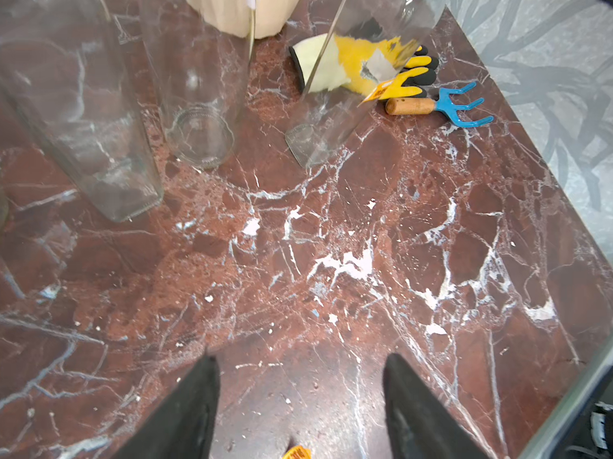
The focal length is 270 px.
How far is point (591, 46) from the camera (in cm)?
47.4
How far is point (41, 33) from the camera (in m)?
0.103
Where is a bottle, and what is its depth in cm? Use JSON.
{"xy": [29, 27], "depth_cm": 9.9}
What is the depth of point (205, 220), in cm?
27.9
